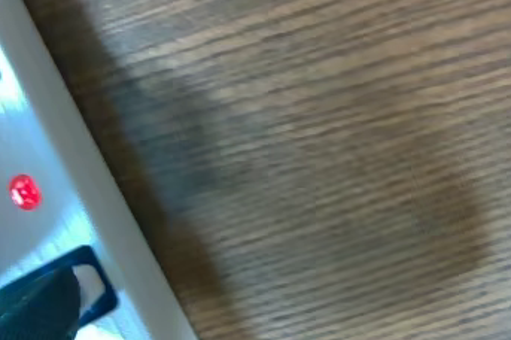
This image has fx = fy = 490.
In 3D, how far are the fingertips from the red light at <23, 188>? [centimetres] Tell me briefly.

About 6.5 centimetres straight-line.

